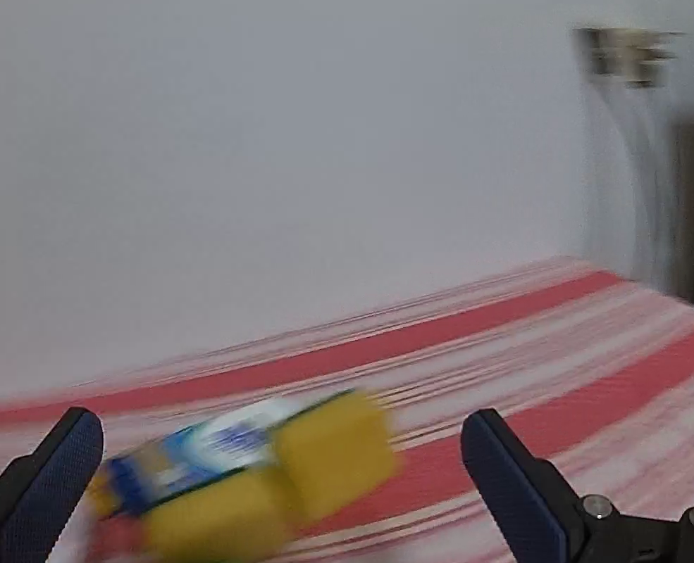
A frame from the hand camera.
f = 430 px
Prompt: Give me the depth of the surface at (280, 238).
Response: 48.8 cm.

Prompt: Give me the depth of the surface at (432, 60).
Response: 47.7 cm.

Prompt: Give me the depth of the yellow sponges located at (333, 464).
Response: 23.7 cm.

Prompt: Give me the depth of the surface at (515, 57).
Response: 50.7 cm.

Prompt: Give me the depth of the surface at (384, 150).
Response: 49.4 cm.

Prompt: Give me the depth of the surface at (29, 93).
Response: 35.1 cm.

